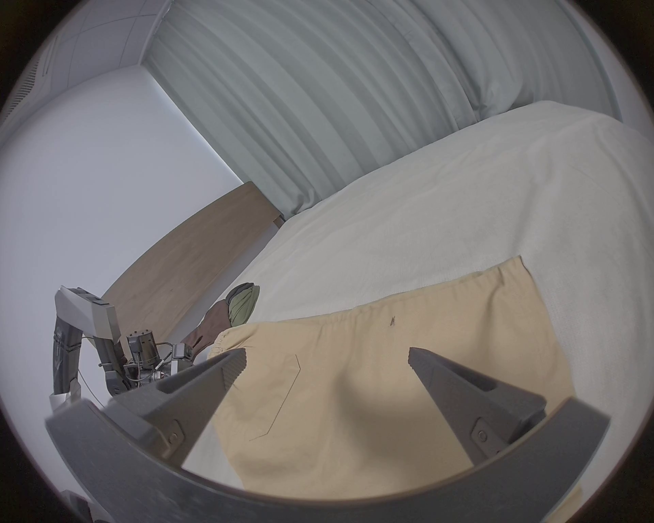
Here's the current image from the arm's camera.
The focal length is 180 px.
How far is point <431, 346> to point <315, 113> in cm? Around 120.9 centimeters
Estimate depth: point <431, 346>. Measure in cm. Around 12.7 centimeters
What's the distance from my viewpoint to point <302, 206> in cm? Around 132.7 centimeters
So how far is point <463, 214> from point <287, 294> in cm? Around 39.7 centimeters
